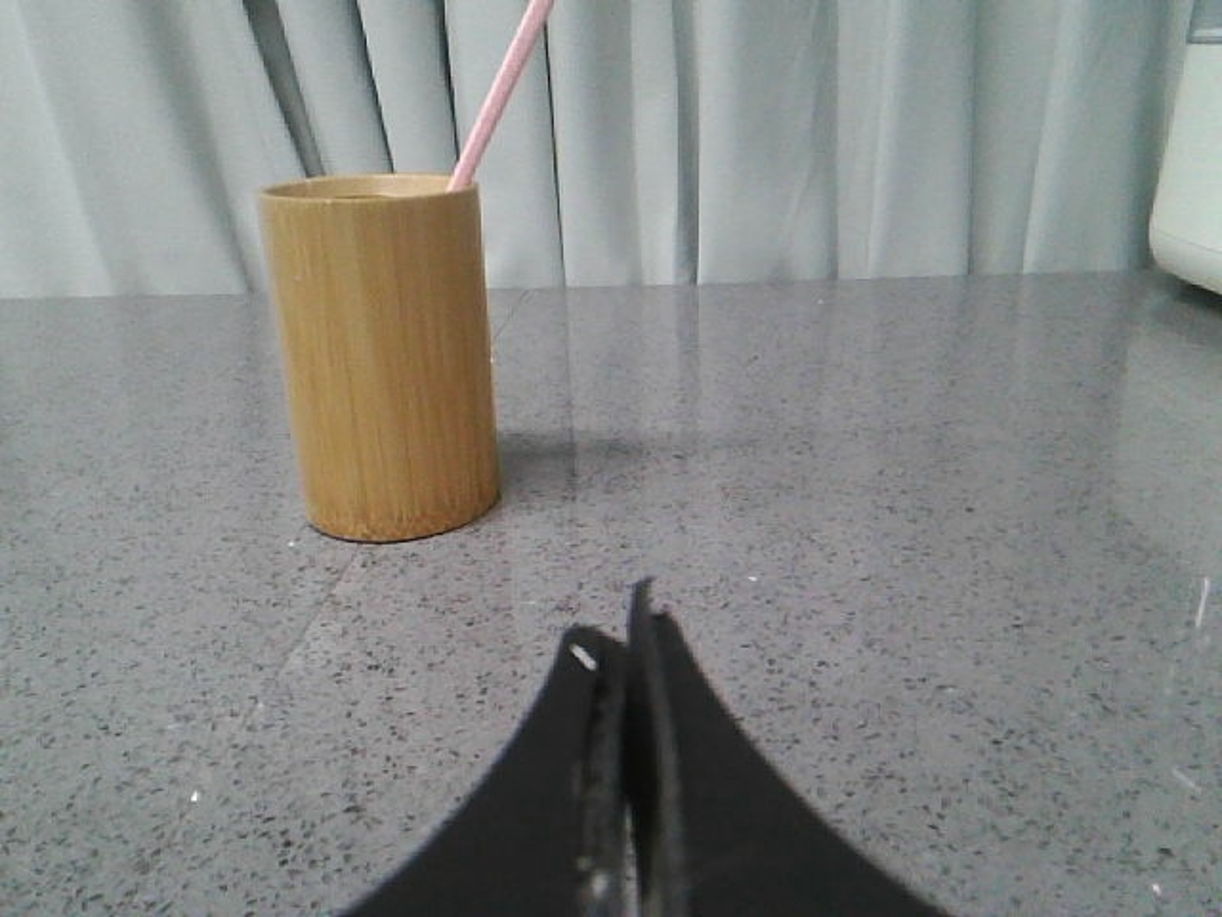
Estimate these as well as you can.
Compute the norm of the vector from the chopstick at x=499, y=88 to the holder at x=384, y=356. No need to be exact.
About 0.10 m.
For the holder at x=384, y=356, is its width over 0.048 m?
Yes.
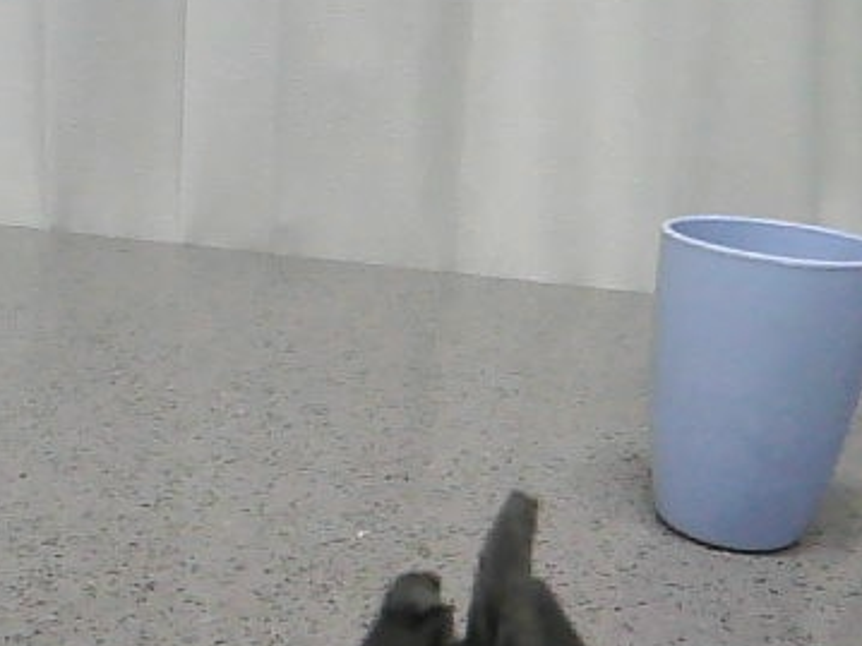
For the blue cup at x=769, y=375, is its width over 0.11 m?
No.
